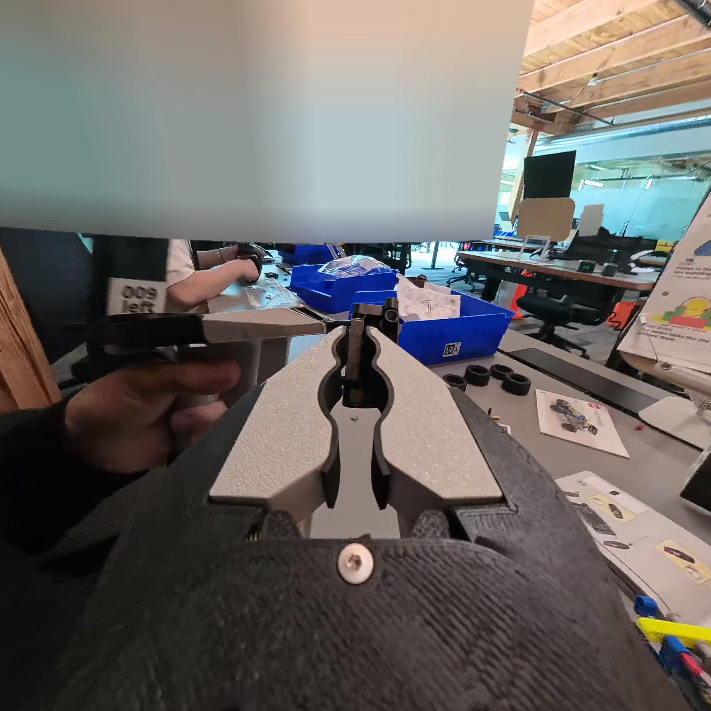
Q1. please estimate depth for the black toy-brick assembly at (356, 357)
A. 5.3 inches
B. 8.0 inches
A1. A. 5.3 inches

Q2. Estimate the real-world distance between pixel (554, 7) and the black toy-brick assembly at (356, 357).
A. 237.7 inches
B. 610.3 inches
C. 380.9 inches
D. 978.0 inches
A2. A. 237.7 inches

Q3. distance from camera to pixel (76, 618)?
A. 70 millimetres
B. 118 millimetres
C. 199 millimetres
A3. C. 199 millimetres

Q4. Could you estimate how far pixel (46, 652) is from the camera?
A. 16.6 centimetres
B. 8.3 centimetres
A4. A. 16.6 centimetres

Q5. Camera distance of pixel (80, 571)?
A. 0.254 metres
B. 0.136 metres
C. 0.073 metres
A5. A. 0.254 metres

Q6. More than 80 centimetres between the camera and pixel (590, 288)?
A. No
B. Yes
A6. B. Yes

